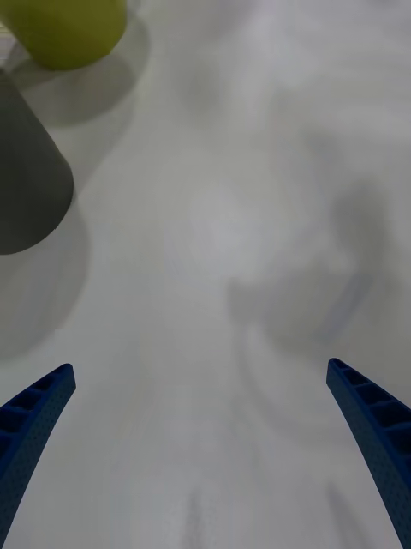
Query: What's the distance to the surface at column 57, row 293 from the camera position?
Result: Depth: 0.378 m.
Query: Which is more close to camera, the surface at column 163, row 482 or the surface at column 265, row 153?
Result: Looks like the surface at column 163, row 482.
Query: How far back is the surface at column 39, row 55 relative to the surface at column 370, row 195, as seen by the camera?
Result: Estimated 0.104 m.
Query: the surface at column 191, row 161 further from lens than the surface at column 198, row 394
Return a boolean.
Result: true
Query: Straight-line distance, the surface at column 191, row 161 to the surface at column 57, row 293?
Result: 0.216 m or so.
